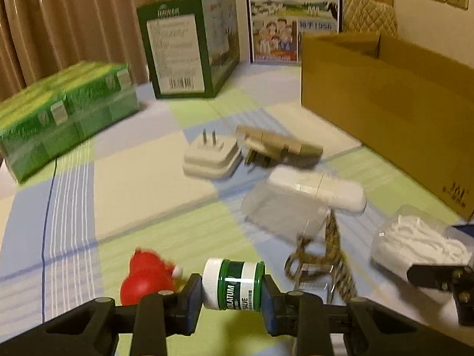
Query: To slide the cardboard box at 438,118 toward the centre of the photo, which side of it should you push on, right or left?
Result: Right
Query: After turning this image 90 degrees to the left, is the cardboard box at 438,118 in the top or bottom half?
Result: Top
